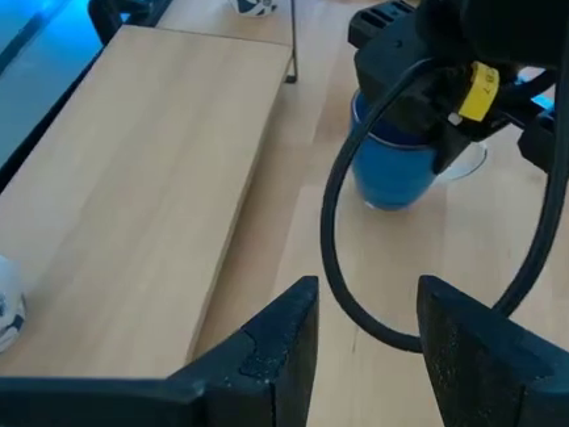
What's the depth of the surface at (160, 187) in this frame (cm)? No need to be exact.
37 centimeters.
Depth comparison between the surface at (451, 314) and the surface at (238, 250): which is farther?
The surface at (238, 250).
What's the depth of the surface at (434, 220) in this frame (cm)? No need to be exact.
39 centimeters.
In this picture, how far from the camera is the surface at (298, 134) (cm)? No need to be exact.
46 centimeters.
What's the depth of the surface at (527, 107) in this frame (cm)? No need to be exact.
23 centimeters.
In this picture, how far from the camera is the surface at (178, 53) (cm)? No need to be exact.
46 centimeters.
